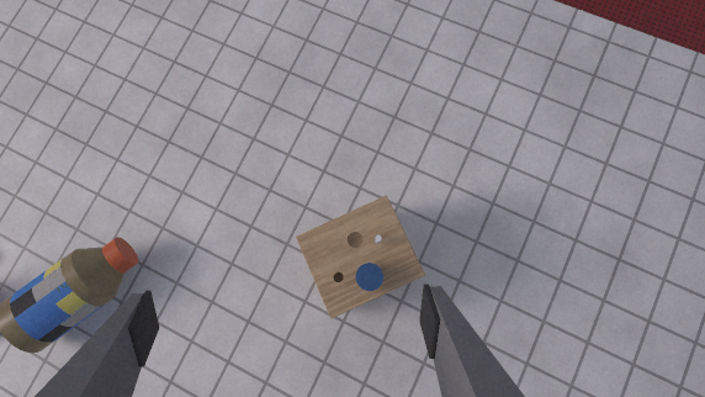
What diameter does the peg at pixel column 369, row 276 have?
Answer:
about 0.8 inches
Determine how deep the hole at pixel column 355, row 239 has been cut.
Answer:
about 0.2 inches
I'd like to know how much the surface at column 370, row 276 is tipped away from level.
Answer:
about 0 deg
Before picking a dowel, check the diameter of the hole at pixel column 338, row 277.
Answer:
about 0.3 inches
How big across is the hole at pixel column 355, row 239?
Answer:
about 0.5 inches
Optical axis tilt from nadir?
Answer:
about 10 deg
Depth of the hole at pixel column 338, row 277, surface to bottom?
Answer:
about 0.4 inches
